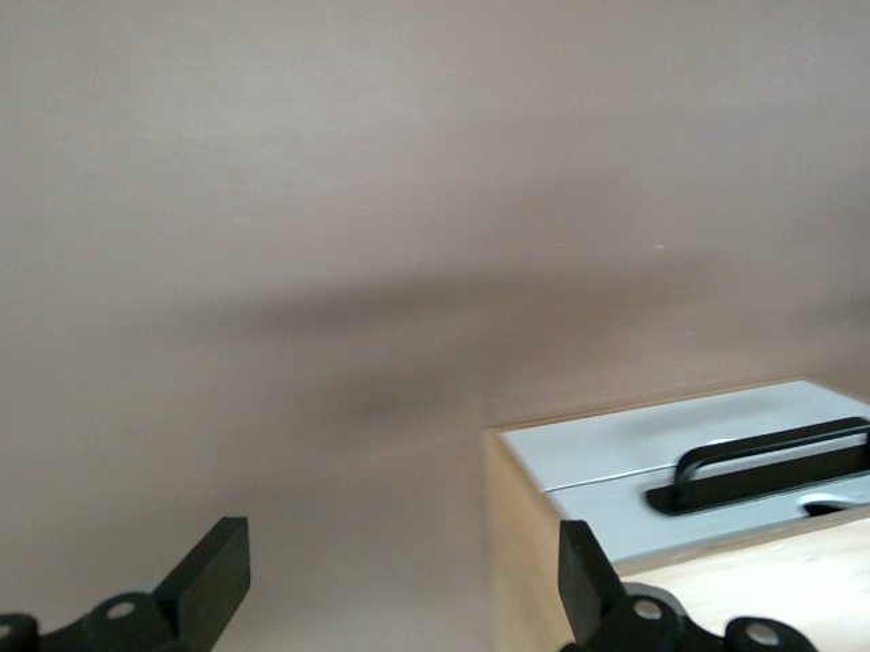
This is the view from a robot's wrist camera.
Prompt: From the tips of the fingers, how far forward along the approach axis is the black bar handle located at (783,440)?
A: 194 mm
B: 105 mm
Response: A: 194 mm

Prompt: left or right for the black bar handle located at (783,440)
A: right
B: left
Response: A: right

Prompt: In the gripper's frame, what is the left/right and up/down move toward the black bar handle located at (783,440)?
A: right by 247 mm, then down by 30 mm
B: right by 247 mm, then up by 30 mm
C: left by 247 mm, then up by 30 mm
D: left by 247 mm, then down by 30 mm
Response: A: right by 247 mm, then down by 30 mm

